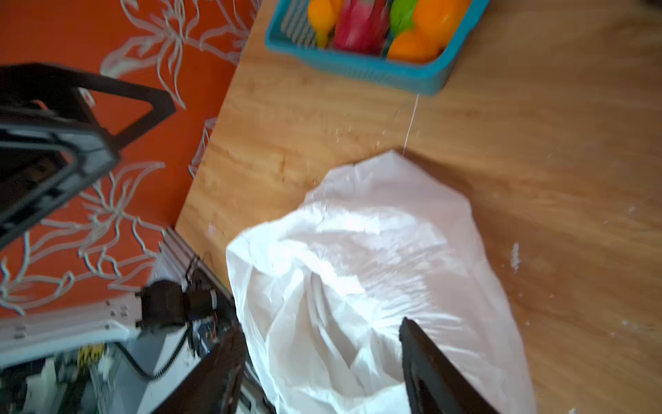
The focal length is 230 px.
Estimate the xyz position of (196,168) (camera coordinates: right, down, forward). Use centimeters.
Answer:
(-39.5, -9.4, 72.3)

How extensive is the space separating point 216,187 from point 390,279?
1.800 feet

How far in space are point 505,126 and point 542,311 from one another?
0.667ft

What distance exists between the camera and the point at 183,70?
0.620 meters

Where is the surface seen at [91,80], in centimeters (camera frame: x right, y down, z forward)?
(-16.2, -7.8, 16.1)

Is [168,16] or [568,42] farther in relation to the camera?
[168,16]

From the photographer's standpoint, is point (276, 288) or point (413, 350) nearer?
point (413, 350)

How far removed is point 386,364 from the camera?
0.973 feet

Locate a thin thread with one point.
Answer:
[410, 125]

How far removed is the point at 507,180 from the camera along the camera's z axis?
283 mm

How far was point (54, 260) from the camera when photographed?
1.782ft

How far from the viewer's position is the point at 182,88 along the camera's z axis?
0.630 metres

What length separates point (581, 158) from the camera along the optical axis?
0.252m

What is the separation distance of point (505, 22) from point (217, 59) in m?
0.678

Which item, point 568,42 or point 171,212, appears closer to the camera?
point 568,42

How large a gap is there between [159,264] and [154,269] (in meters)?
0.030

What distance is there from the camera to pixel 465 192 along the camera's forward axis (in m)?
0.304

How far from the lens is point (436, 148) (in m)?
0.334
